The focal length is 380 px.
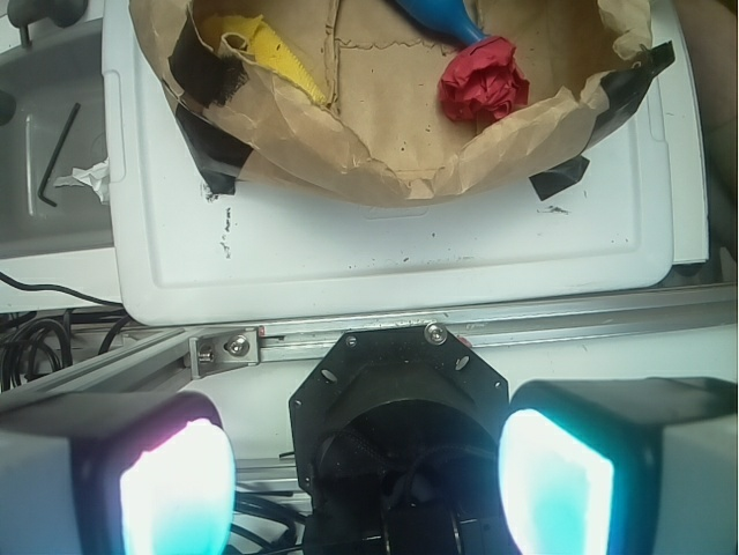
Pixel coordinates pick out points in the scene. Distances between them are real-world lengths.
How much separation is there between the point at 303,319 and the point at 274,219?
0.086 m

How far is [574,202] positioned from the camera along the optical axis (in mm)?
308

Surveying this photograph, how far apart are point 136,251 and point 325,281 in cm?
15.8

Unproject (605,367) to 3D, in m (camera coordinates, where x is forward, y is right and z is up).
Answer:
(0.311, 0.216, -0.071)

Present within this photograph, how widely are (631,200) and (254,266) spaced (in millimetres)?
319

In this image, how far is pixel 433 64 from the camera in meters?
0.285

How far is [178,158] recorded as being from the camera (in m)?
0.313

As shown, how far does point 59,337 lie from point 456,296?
34.3 centimetres

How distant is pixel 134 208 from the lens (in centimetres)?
31.0

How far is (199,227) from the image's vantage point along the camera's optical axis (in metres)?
0.312

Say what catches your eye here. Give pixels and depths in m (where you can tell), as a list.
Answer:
- white board [380, 249]: 0.312 m
- aluminium rail [312, 328]: 0.309 m
- yellow cloth [278, 52]

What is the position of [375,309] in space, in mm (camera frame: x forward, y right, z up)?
(310, 20, -21)

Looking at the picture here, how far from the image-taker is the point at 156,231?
311 millimetres

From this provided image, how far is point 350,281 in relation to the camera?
1.021ft

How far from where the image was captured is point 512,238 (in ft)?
1.020
